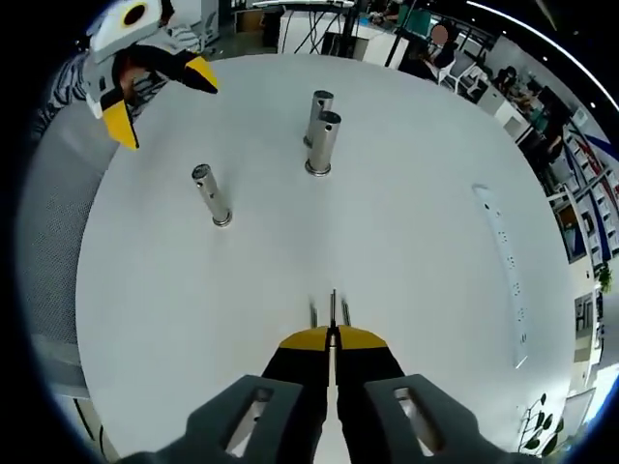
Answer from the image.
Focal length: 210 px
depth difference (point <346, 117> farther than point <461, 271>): 6.6 centimeters
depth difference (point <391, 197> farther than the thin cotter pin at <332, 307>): 5.5 centimeters
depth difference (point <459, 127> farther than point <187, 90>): 9.4 centimeters
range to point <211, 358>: 12.1 centimeters
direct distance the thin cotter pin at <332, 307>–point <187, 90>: 44.5 centimeters
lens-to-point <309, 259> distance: 16.8 centimeters
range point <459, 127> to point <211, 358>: 58.2 centimeters
